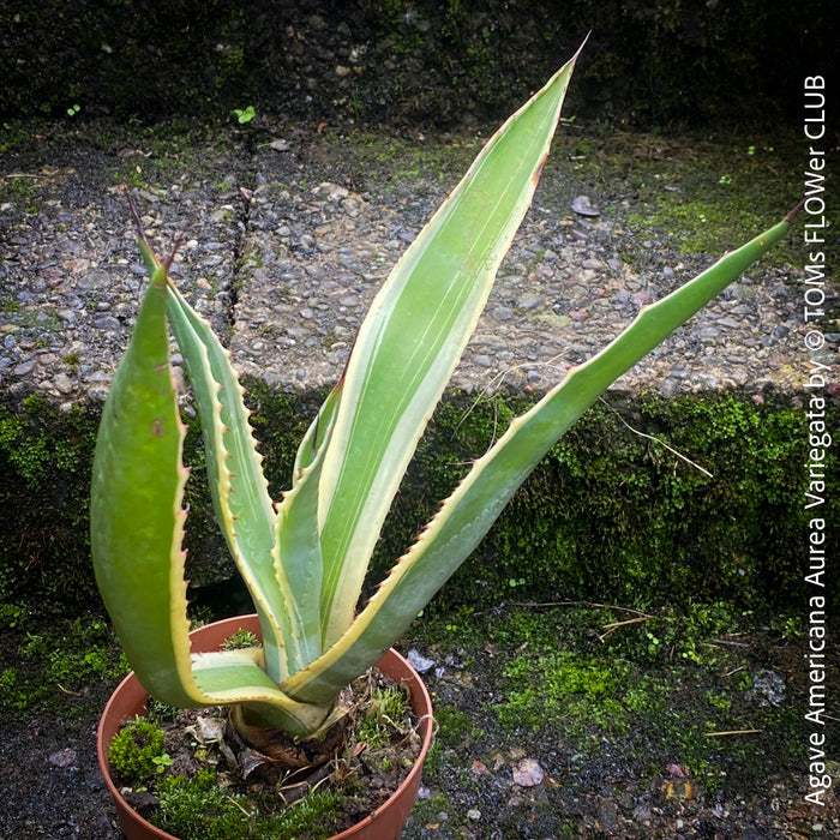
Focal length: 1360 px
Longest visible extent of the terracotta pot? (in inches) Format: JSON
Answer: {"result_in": 5.7}
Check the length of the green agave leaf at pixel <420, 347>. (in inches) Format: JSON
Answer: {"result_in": 10.8}
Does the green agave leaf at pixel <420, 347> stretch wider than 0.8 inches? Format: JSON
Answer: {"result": true}
